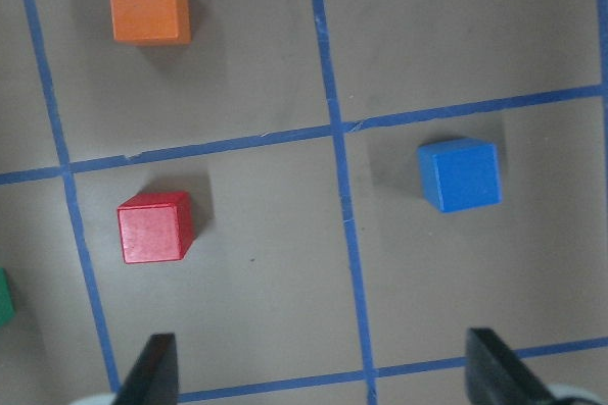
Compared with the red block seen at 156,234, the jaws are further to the right in the image.
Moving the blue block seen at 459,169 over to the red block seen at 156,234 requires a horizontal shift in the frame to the left.
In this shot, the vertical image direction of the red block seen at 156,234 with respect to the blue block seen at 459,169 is down.
